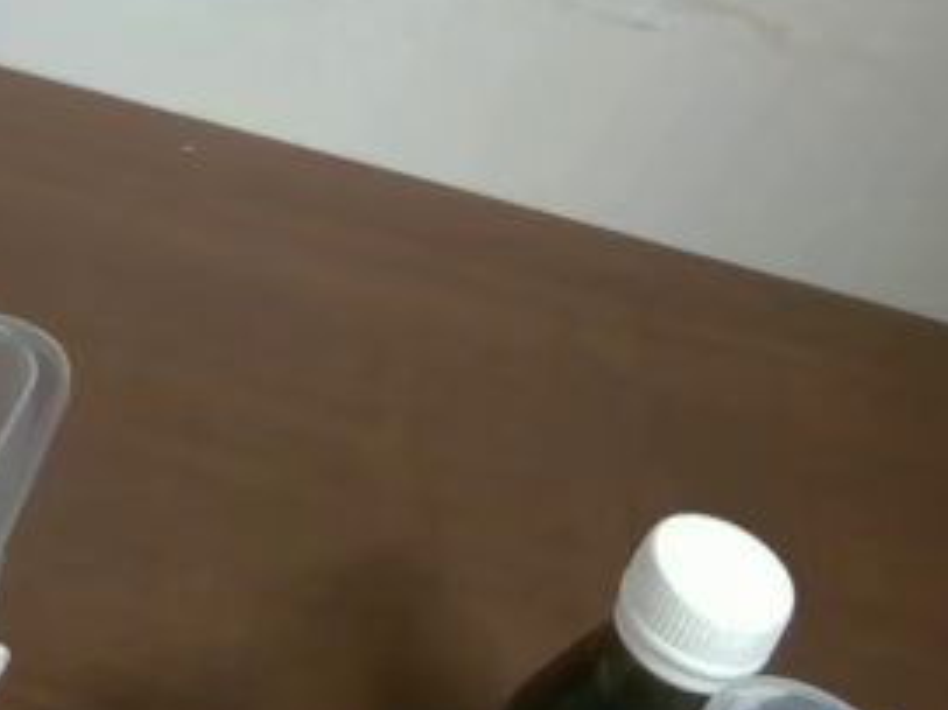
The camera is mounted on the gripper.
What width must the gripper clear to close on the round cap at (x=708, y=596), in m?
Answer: 0.030 metres.
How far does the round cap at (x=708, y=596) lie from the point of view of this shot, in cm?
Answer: 21.3 centimetres.
